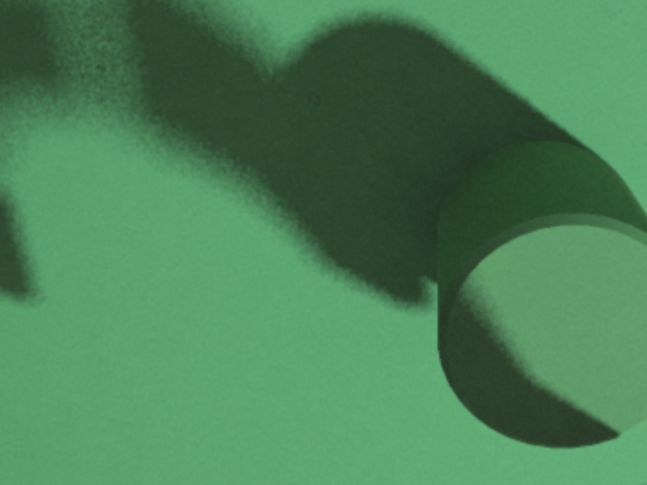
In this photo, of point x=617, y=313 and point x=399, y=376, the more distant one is point x=399, y=376.
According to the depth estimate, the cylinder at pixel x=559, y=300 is 14.1 centimetres from the camera.
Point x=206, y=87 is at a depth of 18.5 centimetres.
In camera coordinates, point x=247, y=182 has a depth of 19.1 centimetres.
